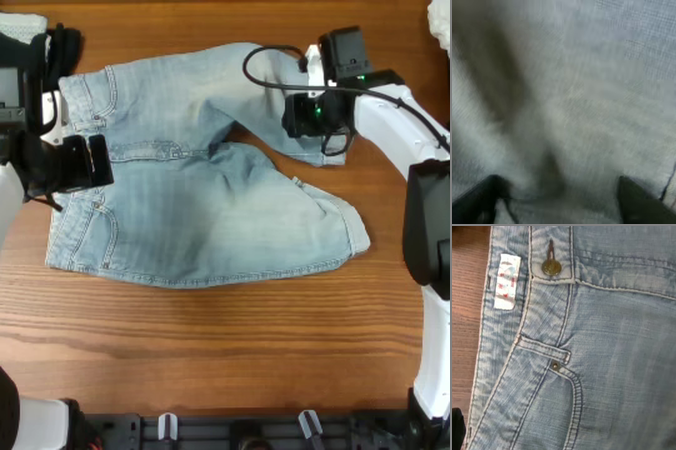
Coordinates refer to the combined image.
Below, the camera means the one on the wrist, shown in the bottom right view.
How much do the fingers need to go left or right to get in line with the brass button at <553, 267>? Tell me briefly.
Probably 0.8 in left.
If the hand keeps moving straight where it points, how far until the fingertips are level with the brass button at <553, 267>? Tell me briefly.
The brass button at <553, 267>: 5.9 in.
